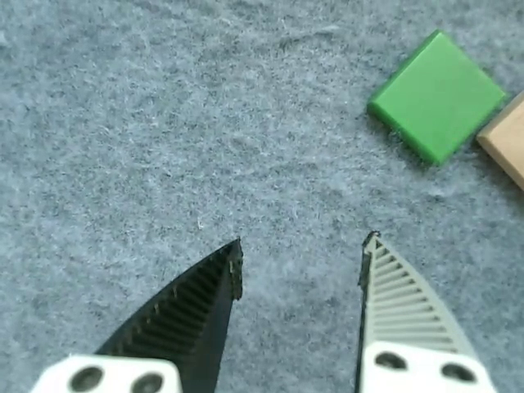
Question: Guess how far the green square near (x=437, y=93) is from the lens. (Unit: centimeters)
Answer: 13.2 cm.

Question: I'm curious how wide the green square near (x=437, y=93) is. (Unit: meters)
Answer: 0.035 m.

